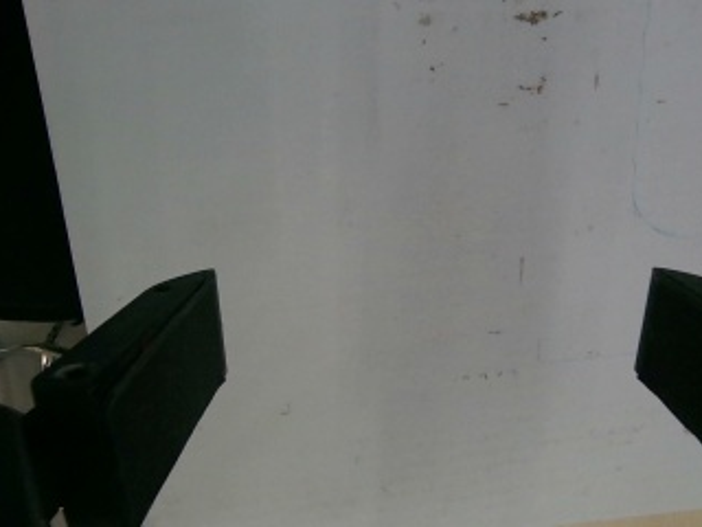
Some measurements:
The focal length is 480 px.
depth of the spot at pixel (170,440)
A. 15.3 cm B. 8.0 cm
B
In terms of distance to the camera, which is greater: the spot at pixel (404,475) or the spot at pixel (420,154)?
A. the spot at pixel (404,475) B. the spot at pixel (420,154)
A
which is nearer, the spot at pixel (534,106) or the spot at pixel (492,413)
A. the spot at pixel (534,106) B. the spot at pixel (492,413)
A
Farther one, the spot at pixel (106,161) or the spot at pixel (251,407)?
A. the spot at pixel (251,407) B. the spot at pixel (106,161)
A
